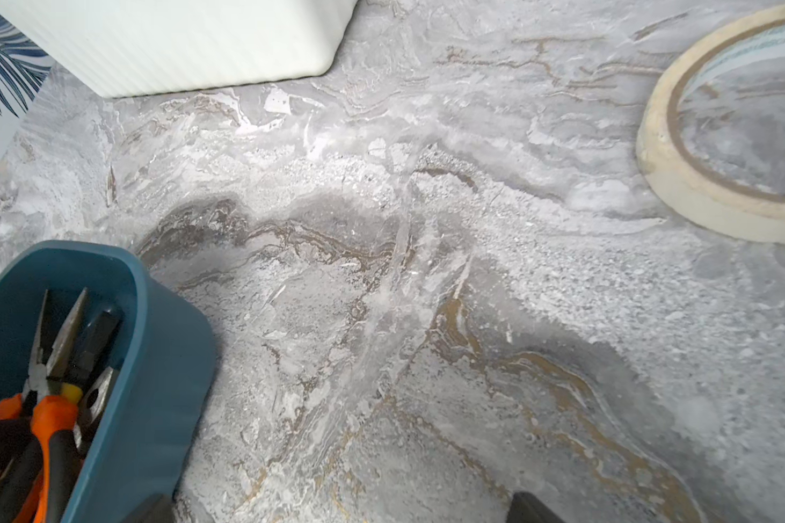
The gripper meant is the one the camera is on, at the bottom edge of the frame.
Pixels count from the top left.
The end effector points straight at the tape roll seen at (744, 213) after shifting 15 centimeters to the right and 6 centimeters up.
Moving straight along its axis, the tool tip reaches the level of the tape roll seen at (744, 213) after 7 centimeters.
